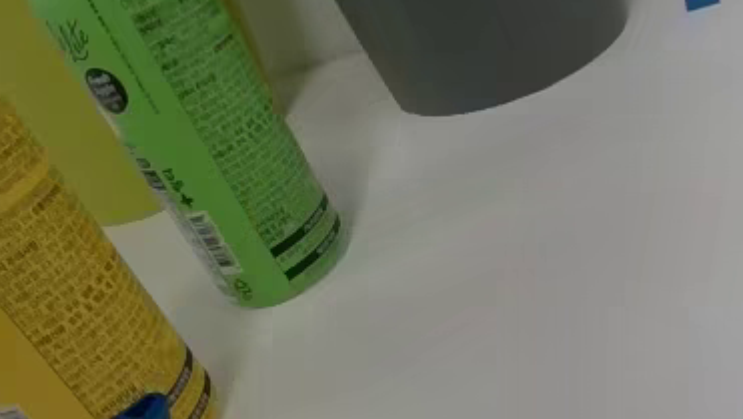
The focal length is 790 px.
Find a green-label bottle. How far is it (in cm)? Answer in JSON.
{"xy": [125, 3], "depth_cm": 28.4}
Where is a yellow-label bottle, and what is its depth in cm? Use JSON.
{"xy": [65, 331], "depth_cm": 24.4}
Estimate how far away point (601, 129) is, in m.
0.374
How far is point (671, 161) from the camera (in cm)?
33.0
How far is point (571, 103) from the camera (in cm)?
41.2
